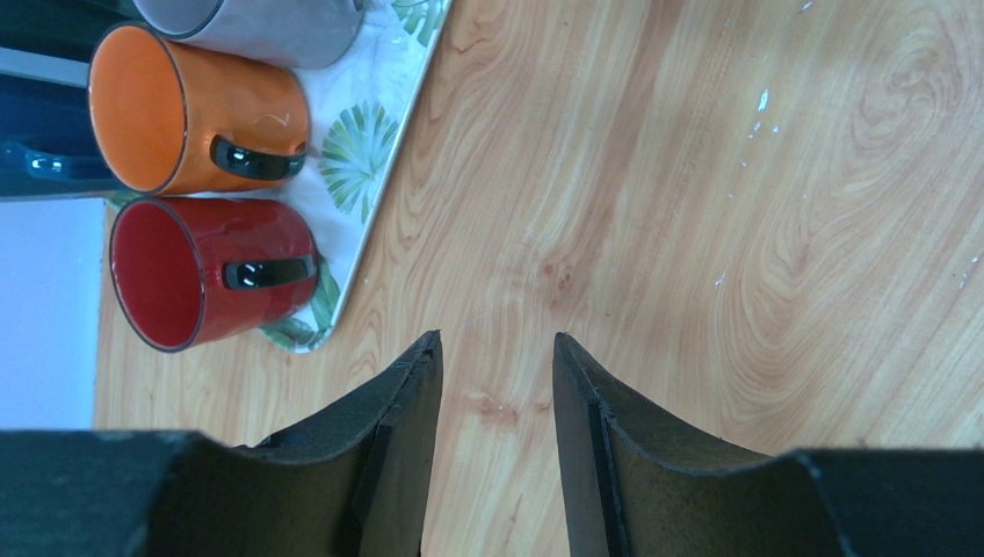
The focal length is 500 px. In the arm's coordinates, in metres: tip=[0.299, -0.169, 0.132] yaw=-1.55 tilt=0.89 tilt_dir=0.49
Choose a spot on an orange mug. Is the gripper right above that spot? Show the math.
Orange mug: pixel (196, 110)
Going straight down, the gripper lands at: (612, 292)
Gap right in the picture ≈ -0.184 m
Gap up in the picture ≈ 0.088 m
Picture right, in the arm's axes = (cos(yaw), sin(yaw)) = (cos(-1.55), sin(-1.55)) = (0.021, -1.000)
Picture up, in the arm's axes = (-sin(yaw), cos(yaw)) = (1.000, 0.021)
Move = gap right * picture right + gap up * picture up = -0.184 * (0.021, -1.000) + 0.088 * (1.000, 0.021) = (0.084, 0.186) m
Target = tip + move = (0.299, -0.169) + (0.084, 0.186) = (0.383, 0.017) m
Distance to move = sqrt(0.084^2 + 0.186^2) = 0.204 m
Lined up (within 0.02 m)? 0.204 >= 0.02, so no
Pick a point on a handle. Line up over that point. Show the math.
Handle: pixel (254, 165)
Going straight down, the gripper lands at: (612, 292)
Gap right in the picture ≈ -0.165 m
Gap up in the picture ≈ 0.062 m
Picture right, in the arm's axes = (cos(yaw), sin(yaw)) = (cos(-1.55), sin(-1.55)) = (0.021, -1.000)
Picture up, in the arm's axes = (-sin(yaw), cos(yaw)) = (1.000, 0.021)
Move = gap right * picture right + gap up * picture up = -0.165 * (0.021, -1.000) + 0.062 * (1.000, 0.021) = (0.059, 0.166) m
Target = tip + move = (0.299, -0.169) + (0.059, 0.166) = (0.358, -0.003) m
Distance to move = sqrt(0.059^2 + 0.166^2) = 0.176 m
Lined up before the move (within 0.02 m)? 0.176 >= 0.02, so no
